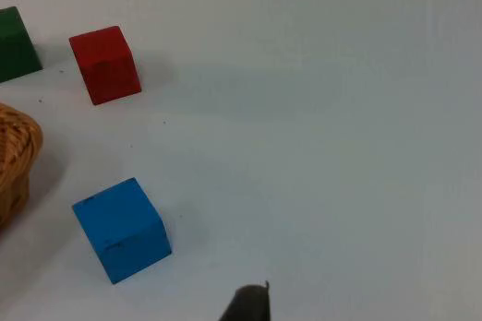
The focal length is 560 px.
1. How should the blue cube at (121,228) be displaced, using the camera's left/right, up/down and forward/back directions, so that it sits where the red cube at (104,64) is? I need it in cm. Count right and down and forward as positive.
[-5.2, -14.0, +12.2]
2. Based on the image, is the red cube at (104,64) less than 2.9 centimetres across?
No
